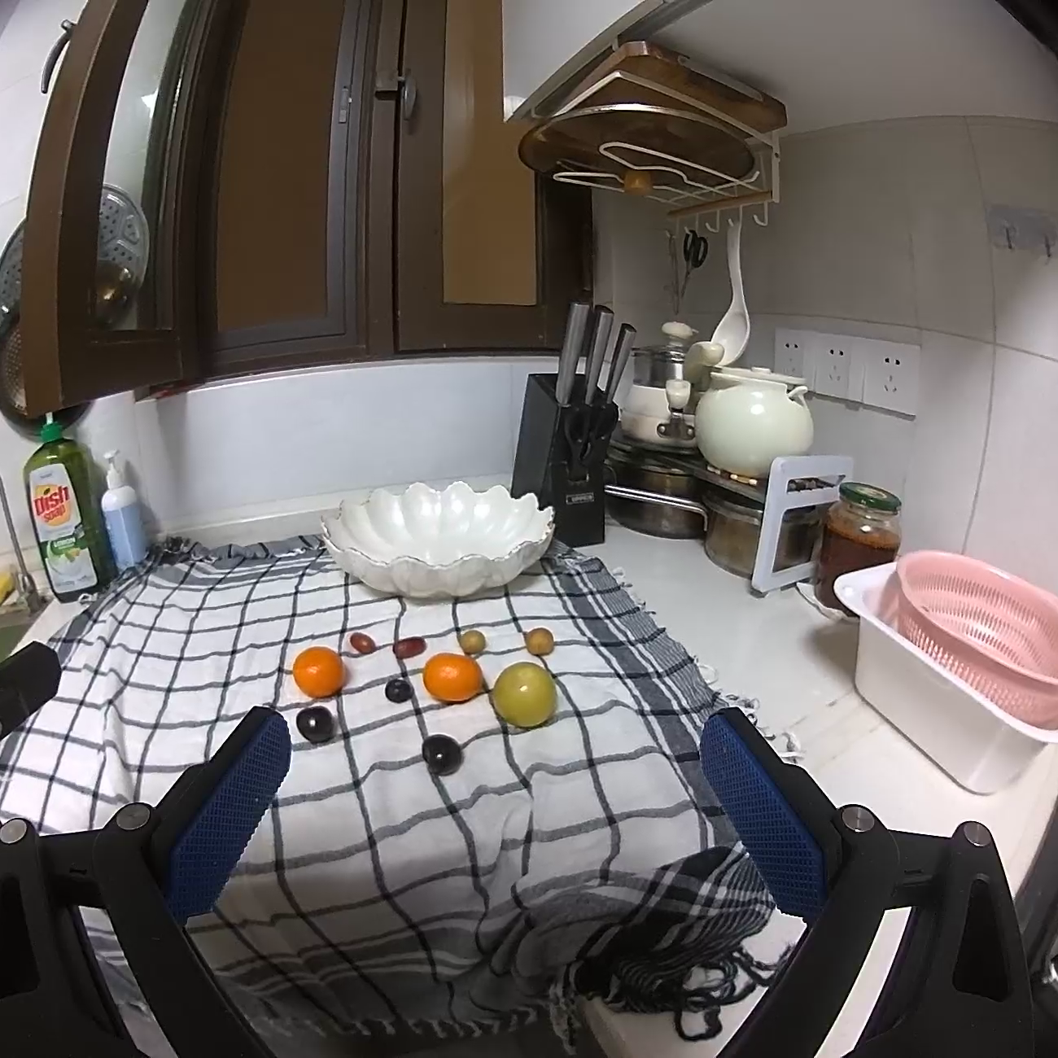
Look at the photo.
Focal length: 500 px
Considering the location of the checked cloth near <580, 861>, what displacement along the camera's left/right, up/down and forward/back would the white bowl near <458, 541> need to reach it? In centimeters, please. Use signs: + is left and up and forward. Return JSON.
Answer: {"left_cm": -10.0, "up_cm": -19.8, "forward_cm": -44.4}
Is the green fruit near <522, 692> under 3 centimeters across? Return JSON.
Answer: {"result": false}
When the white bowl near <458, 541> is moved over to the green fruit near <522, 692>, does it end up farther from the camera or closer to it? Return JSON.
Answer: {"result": "closer"}
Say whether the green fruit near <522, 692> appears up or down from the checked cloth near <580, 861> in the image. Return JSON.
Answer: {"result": "up"}
